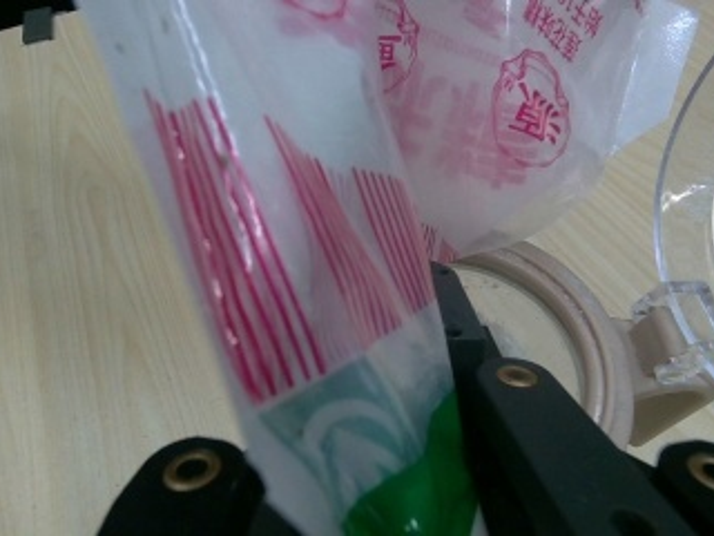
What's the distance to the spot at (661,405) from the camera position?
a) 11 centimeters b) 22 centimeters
a
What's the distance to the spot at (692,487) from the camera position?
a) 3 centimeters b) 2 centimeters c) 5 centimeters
c
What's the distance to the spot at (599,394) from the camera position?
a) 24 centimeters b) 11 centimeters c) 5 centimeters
b
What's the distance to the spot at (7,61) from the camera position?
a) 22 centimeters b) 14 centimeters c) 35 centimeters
c
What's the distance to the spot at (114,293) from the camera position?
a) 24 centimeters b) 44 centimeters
a
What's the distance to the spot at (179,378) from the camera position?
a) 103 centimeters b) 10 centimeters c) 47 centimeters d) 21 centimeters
d
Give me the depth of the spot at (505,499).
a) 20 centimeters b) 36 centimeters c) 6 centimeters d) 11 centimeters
c
